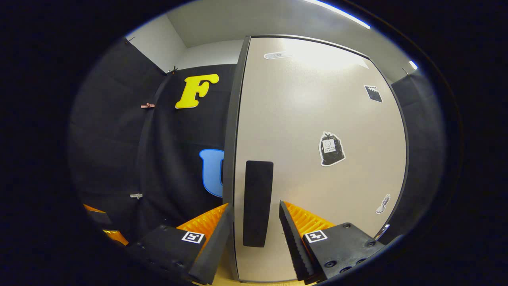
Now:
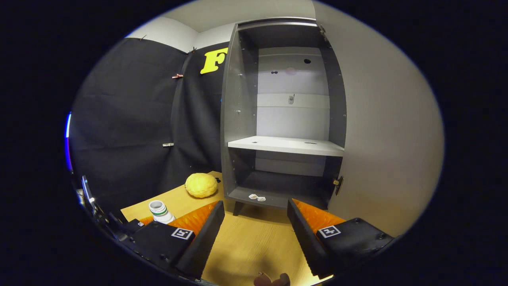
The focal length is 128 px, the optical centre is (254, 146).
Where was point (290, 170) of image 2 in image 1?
hidden
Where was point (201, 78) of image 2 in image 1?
[175, 115]
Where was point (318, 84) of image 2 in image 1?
hidden
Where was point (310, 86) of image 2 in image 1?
hidden
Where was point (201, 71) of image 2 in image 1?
[177, 105]
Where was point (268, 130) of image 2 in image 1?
hidden
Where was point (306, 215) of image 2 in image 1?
on the gripper
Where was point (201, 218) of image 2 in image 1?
on the gripper
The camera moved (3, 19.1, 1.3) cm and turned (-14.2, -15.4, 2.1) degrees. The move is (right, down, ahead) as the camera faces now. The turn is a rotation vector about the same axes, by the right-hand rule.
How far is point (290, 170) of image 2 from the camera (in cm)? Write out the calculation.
Same point in image 1: hidden, so can't triangulate
Depth by eye ≈ 64.4 cm
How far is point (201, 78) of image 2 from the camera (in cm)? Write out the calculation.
Same point in image 1: (175, 115)
Lens distortion: too large to triangulate
Depth by eye ≈ 89.2 cm
